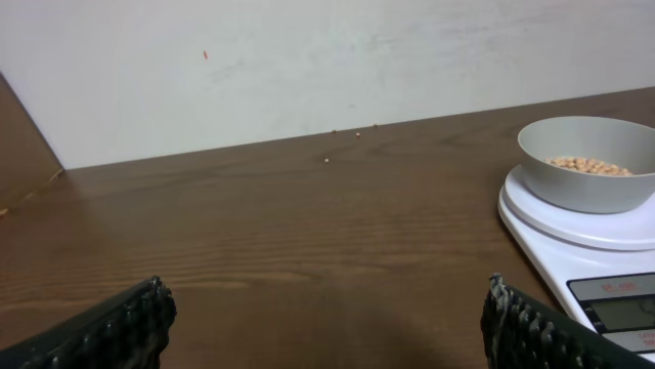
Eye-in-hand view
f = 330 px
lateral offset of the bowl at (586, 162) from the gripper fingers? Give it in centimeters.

right: 25.2 cm

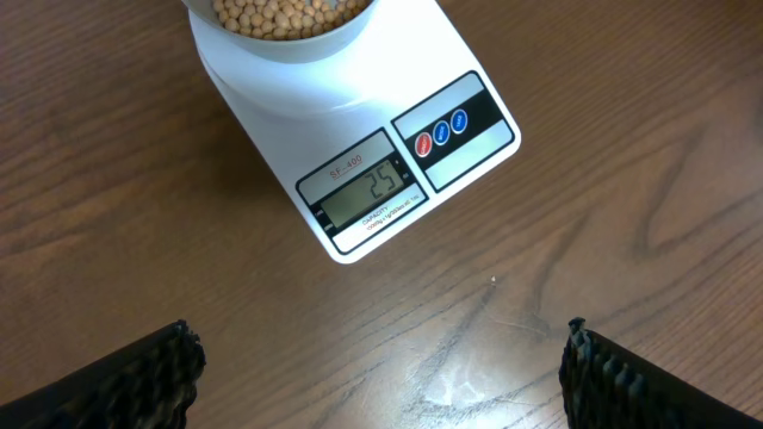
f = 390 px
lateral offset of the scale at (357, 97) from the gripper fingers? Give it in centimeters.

left: 1.7 cm

